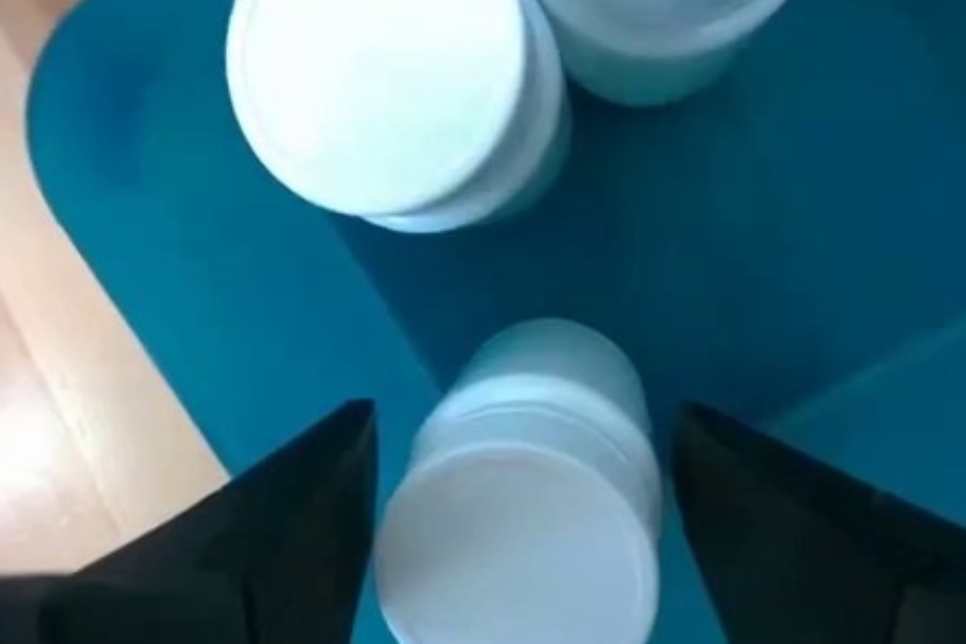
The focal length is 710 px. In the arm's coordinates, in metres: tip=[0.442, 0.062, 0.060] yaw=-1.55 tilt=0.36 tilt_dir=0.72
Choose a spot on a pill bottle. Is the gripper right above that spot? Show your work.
Pill bottle: at (521, 531)
Spot straight below the gripper: (528, 432)
Offset right in the picture ≈ 0.004 m
Offset up in the picture ≈ -0.003 m
Picture right, in the arm's axes = (cos(yaw), sin(yaw)) = (cos(-1.55), sin(-1.55)) = (0.021, -1.000)
Picture up, in the arm's axes = (-sin(yaw), cos(yaw)) = (1.000, 0.021)
Move = offset right · picture right + offset up · picture up = 0.004 · (0.021, -1.000) + (-0.003) · (1.000, 0.021) = (-0.003, -0.004) m
Target = tip + move = (0.442, 0.062) + (-0.003, -0.004) = (0.439, 0.058) m
Length of the move = √((-0.003)² + (-0.004)²) = 0.005 m
Lined up (within 0.02 m)? 0.005 < 0.02, so yes
